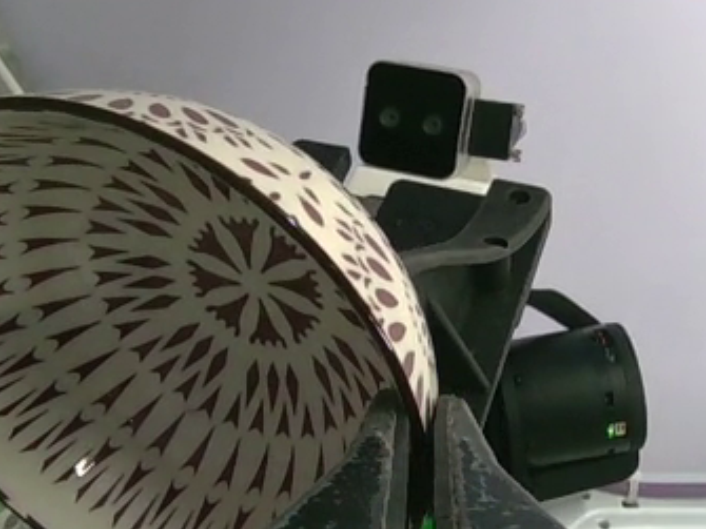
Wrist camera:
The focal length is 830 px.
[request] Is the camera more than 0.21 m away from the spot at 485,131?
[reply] yes
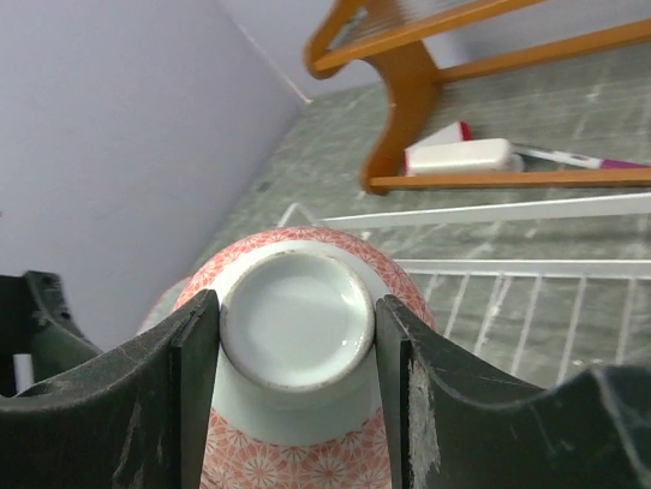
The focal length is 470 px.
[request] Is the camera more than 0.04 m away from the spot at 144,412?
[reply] yes
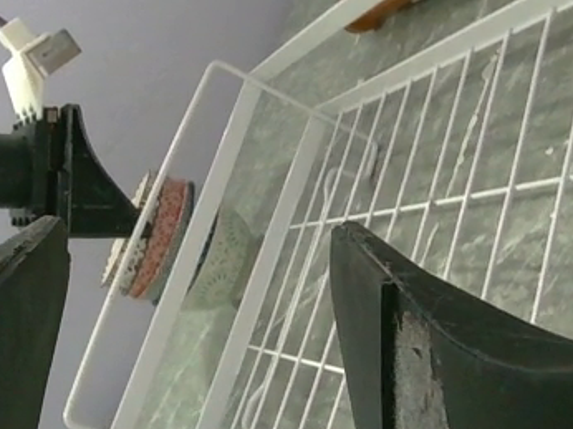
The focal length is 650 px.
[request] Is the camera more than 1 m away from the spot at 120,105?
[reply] no
